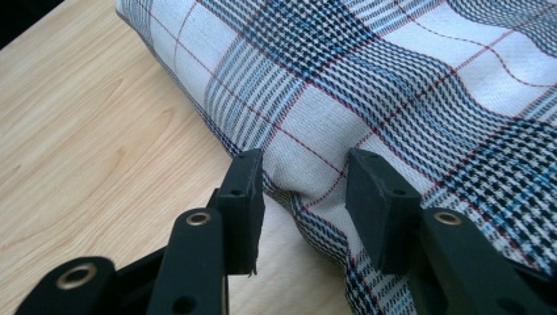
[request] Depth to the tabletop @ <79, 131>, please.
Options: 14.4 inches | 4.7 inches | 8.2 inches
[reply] 8.2 inches
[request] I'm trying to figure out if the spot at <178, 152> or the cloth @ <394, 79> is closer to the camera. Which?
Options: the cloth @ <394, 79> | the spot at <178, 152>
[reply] the cloth @ <394, 79>
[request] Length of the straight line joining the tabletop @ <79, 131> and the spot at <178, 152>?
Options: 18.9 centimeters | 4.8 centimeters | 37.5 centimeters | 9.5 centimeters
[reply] 9.5 centimeters
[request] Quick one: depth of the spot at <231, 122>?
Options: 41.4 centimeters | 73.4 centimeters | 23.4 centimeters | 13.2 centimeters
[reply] 13.2 centimeters
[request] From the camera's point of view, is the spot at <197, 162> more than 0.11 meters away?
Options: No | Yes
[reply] Yes
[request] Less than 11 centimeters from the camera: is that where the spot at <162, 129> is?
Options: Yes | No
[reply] No
